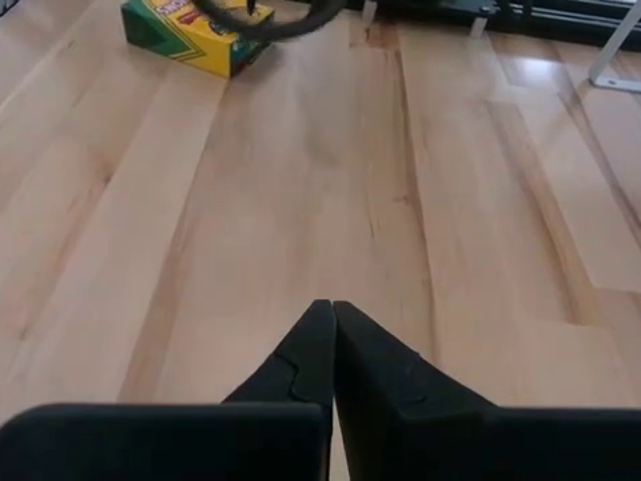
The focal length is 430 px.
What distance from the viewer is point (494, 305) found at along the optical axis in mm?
229

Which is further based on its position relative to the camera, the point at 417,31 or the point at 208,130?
the point at 417,31

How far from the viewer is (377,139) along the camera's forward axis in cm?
30.4

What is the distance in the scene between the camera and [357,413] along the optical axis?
76mm

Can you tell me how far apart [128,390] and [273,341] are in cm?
6.4

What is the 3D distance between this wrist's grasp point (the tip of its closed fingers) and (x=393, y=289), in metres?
0.122

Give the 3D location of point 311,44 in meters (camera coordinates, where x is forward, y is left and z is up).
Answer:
(0.376, 0.008, 0.170)

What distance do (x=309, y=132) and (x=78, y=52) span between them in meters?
0.193

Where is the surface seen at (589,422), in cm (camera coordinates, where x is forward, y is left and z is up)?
(3.5, -2.1, -1.4)

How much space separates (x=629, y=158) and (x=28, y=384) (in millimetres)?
405

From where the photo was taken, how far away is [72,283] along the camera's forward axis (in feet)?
0.657

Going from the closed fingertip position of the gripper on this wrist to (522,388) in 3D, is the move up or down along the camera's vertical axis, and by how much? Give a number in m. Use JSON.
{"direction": "down", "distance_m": 0.048}

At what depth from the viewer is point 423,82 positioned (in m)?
0.362

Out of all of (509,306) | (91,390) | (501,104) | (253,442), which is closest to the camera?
(253,442)

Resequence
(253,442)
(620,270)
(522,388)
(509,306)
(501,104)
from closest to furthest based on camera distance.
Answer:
1. (253,442)
2. (522,388)
3. (509,306)
4. (620,270)
5. (501,104)

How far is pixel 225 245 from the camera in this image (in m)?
0.228

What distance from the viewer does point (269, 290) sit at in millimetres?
215

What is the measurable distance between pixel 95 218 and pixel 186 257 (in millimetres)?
56

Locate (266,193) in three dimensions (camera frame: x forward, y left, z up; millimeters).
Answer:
(256, 32, 28)

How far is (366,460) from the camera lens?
0.236 ft

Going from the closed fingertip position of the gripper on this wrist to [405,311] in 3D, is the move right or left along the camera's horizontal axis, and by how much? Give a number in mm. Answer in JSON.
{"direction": "right", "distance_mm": 38}

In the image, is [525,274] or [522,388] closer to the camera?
[522,388]

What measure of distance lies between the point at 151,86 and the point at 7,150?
10.5cm

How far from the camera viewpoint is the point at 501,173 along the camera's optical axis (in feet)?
0.986

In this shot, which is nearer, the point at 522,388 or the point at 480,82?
the point at 522,388

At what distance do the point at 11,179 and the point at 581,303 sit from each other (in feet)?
1.058

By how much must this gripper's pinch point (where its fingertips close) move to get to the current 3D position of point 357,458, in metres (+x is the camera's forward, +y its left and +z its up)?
(-0.031, -0.002, -0.020)
